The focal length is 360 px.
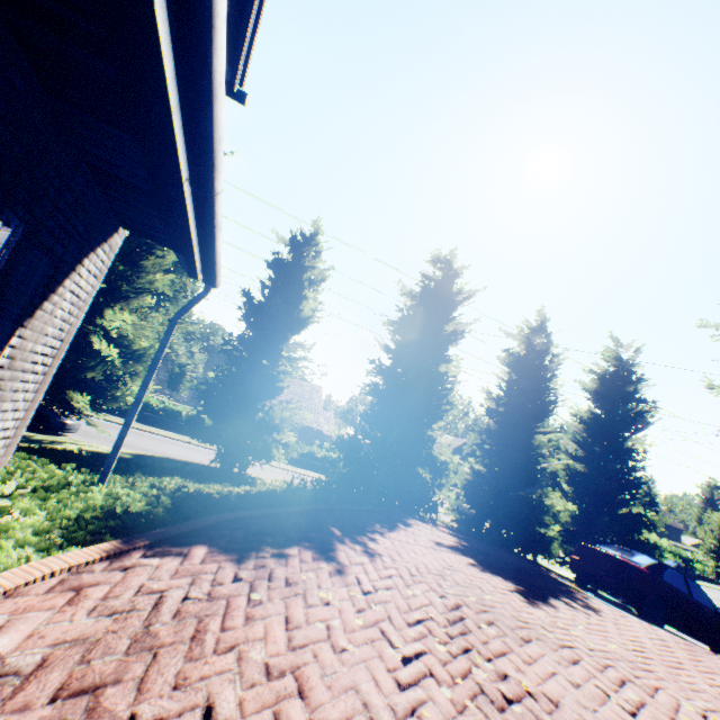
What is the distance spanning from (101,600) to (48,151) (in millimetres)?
3670

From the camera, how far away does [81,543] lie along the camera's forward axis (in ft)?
10.8

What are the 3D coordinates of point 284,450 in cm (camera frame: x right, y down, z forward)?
(-232, 277, 1100)

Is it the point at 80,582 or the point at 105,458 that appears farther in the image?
the point at 105,458

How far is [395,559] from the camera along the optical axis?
5.37 m

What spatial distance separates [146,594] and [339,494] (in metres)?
6.52

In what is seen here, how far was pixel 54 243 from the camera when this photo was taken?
12.2 ft

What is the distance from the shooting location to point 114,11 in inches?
80.0

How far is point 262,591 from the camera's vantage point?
3.32 metres

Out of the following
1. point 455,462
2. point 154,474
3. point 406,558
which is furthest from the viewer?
point 455,462

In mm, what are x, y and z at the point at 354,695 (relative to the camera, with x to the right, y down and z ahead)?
(-33, 2206, 2365)

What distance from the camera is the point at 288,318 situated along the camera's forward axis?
1173 centimetres

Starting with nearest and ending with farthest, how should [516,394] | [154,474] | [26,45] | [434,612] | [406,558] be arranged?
[26,45] → [434,612] → [406,558] → [154,474] → [516,394]

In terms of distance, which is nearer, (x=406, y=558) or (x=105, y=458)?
(x=406, y=558)

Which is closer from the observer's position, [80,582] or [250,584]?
[80,582]

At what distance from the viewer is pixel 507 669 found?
3227 mm

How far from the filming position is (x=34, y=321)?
3.90 m

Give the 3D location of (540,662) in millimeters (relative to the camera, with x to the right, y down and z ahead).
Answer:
(1772, 2965, 3533)

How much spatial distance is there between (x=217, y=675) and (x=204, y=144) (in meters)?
3.41

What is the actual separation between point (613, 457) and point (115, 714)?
20.7 m

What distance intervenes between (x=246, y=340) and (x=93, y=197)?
26.1ft

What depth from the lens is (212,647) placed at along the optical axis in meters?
2.41

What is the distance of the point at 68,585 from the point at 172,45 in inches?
139
